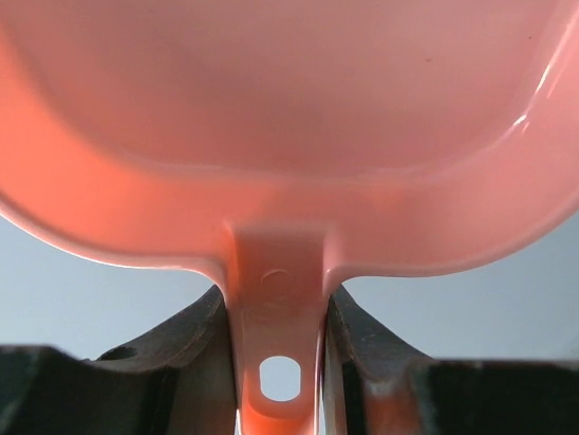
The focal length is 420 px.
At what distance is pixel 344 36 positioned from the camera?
10.0 cm

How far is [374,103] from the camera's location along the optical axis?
0.11 m

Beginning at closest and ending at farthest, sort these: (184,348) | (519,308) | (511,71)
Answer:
(184,348) → (511,71) → (519,308)

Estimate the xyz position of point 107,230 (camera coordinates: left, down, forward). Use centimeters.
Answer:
(4.4, 0.3, 10.2)

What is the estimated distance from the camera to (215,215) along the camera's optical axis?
0.360 ft

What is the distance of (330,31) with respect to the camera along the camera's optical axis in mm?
100

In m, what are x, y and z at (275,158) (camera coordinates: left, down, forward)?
(0.004, -0.017, 0.117)

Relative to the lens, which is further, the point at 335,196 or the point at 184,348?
the point at 335,196

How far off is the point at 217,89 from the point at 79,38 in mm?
35

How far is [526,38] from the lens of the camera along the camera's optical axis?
9.9cm

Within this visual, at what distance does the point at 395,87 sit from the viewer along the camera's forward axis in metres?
0.10

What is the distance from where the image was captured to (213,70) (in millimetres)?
108

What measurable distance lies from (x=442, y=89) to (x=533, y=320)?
0.32 meters

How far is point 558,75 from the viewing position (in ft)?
0.33

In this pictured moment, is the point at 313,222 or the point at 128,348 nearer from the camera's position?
the point at 128,348

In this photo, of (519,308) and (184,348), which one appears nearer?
(184,348)

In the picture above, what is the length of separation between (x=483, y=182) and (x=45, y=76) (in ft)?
0.38

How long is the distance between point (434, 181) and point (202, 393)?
0.08 metres

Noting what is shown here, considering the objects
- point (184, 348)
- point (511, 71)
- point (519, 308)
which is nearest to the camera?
point (184, 348)

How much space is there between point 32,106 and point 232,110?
0.05 m

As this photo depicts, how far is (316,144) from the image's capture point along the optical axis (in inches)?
4.48

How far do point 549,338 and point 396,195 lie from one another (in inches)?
12.93

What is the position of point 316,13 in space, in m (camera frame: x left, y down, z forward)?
(-0.006, -0.048, 0.098)
